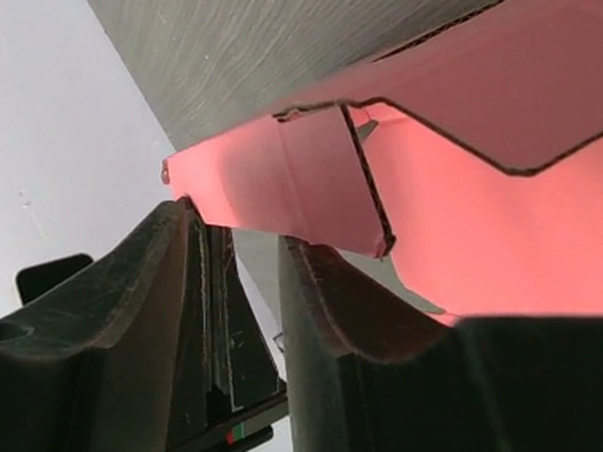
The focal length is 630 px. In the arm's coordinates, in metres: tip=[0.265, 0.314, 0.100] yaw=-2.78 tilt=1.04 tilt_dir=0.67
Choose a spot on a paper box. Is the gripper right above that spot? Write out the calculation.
Paper box: pixel (541, 156)
Going straight down, the gripper lands at: (249, 212)
Gap right in the image ≈ 0.034 m
Gap up in the image ≈ 0.073 m
Image right, in the arm's axes = (cos(yaw), sin(yaw)) = (cos(-2.78), sin(-2.78)) = (-0.935, -0.354)
Image up, in the arm's axes = (-sin(yaw), cos(yaw)) = (0.354, -0.935)
Move = gap right × image right + gap up × image up = 0.034 × (-0.935, -0.354) + 0.073 × (0.354, -0.935) = (-0.006, -0.080) m
Target = tip + move = (0.265, 0.314) + (-0.006, -0.080) = (0.259, 0.234) m
Distance to move = √((-0.006)² + (-0.080)²) = 0.080 m
Lined up (within 0.02 m)? 0.080 ≥ 0.02, so no
